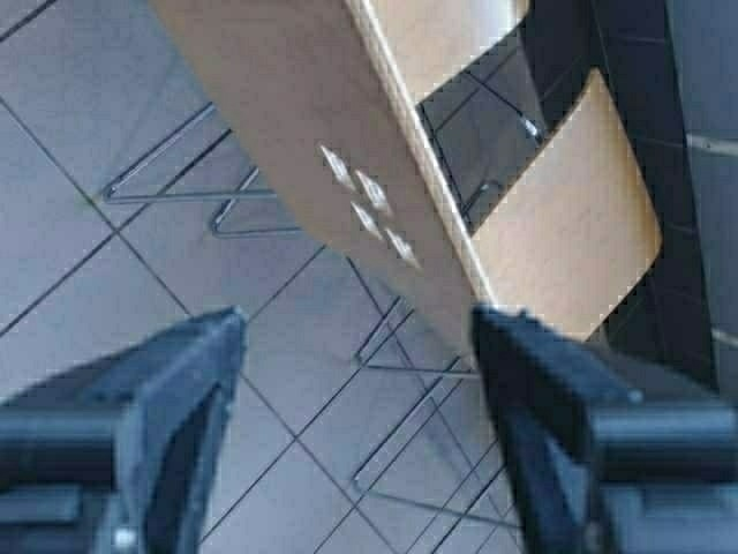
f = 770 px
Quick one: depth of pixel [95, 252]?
1062 mm
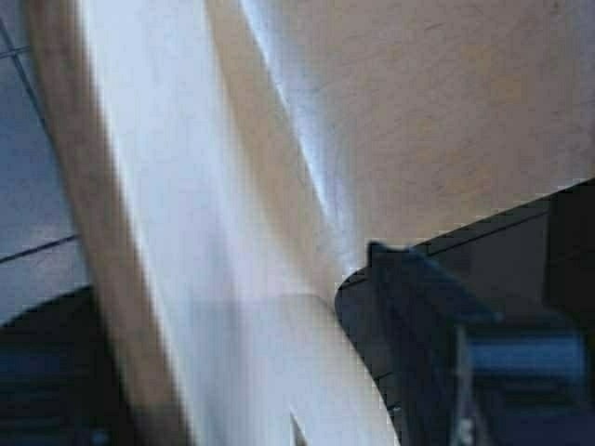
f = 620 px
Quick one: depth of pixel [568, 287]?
1280 mm
